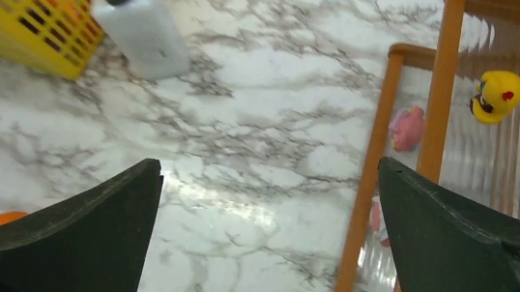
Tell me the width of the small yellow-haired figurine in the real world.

Approx. 0.037 metres

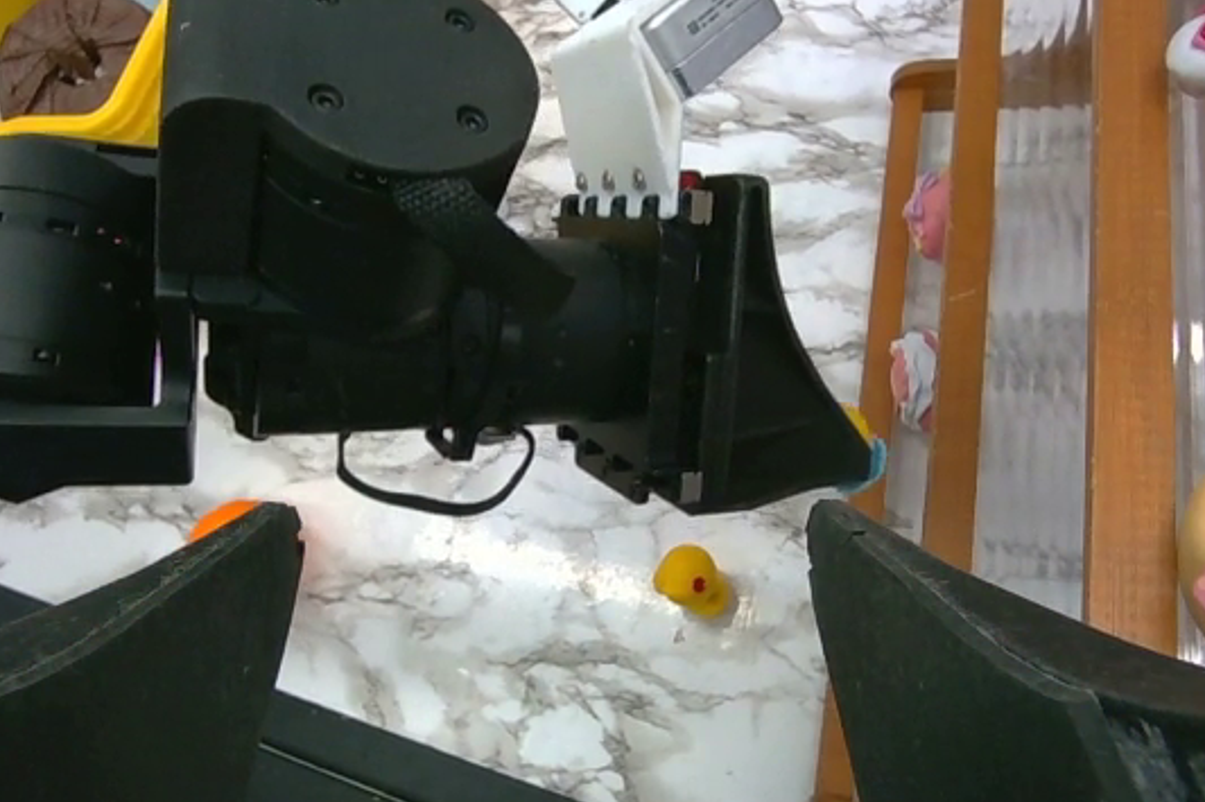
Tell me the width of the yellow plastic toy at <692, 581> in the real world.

Approx. 0.034 metres

